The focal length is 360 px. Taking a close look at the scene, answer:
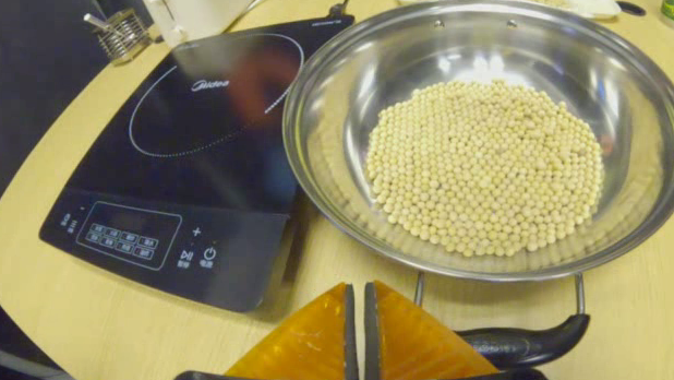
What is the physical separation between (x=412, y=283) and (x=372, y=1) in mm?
484

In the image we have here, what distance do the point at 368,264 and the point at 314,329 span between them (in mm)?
114

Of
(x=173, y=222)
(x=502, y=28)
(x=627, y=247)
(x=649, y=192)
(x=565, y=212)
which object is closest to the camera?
(x=627, y=247)

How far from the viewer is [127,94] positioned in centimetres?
45.5

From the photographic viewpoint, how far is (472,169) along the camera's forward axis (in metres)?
0.233

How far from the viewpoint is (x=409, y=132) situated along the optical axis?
0.866 ft

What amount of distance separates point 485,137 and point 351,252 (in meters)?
0.138

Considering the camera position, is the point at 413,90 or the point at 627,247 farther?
the point at 413,90

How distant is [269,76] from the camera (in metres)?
0.301

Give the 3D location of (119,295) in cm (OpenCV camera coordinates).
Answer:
(-18.3, 10.6, 24.4)

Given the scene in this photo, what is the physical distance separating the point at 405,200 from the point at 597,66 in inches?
8.31

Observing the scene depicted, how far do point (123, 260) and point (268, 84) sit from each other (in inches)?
8.03

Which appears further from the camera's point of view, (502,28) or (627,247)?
(502,28)

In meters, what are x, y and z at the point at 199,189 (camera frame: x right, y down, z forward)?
(-0.097, 0.001, 0.235)

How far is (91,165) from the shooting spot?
28.3 cm

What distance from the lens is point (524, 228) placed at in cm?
19.8

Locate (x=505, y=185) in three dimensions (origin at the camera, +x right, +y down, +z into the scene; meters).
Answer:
(0.114, -0.001, 0.220)

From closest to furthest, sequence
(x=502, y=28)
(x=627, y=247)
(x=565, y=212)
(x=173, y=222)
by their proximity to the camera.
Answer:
(x=627, y=247) → (x=565, y=212) → (x=173, y=222) → (x=502, y=28)

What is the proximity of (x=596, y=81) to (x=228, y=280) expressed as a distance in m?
0.321

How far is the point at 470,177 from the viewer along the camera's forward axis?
9.05 inches

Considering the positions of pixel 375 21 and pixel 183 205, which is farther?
pixel 375 21

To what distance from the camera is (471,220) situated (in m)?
0.212

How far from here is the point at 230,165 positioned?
0.242m
